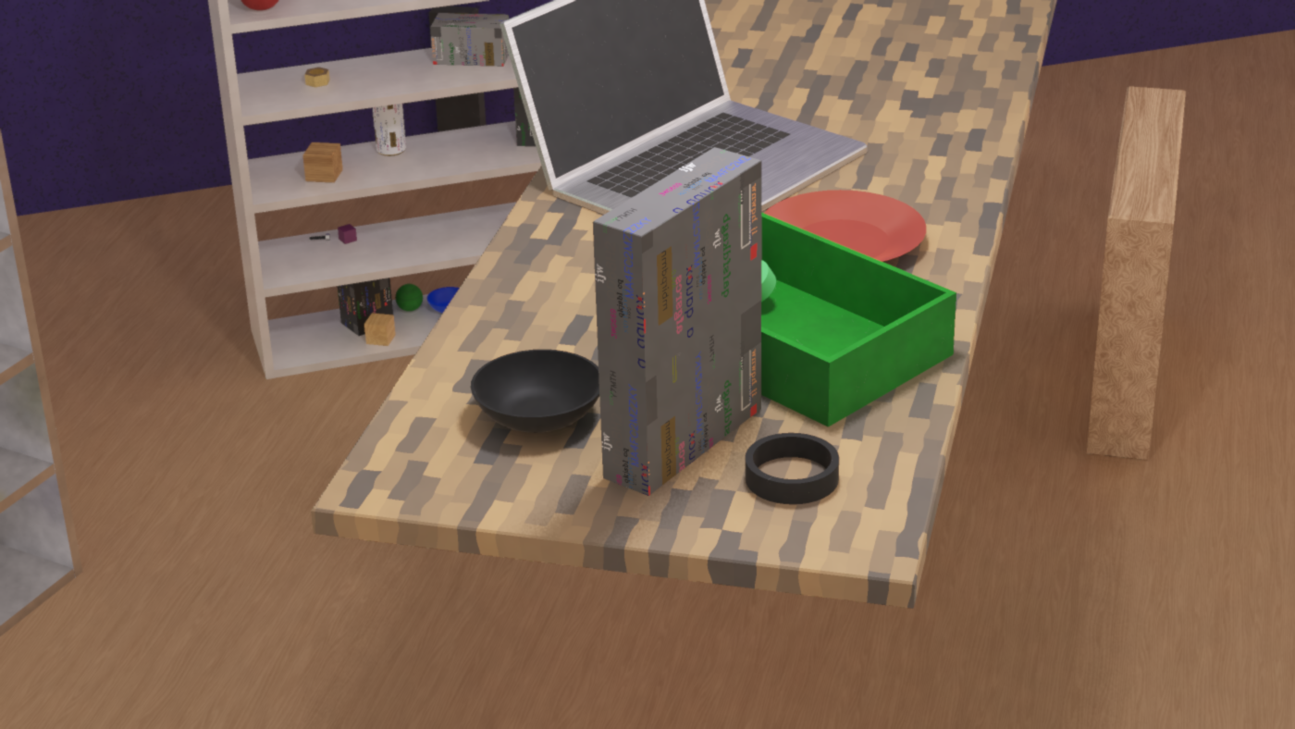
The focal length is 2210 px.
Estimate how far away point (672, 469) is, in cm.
214.4
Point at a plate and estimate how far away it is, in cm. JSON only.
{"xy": [856, 220], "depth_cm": 261.2}
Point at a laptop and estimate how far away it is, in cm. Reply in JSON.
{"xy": [647, 103], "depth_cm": 280.0}
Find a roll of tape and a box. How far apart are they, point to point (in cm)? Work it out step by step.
Roll of tape: at (792, 487), depth ~ 209.4 cm
Box: at (679, 317), depth ~ 207.4 cm
Offset across the image ~ 19.3 cm
Depth offset = 209.4 - 207.4 = 2.0 cm
Total distance = sqrt(offset across the image**2 + depth offset**2) = sqrt(19.3**2 + 2.0**2) = 19.4 cm
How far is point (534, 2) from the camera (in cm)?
471.1
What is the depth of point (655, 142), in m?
2.797
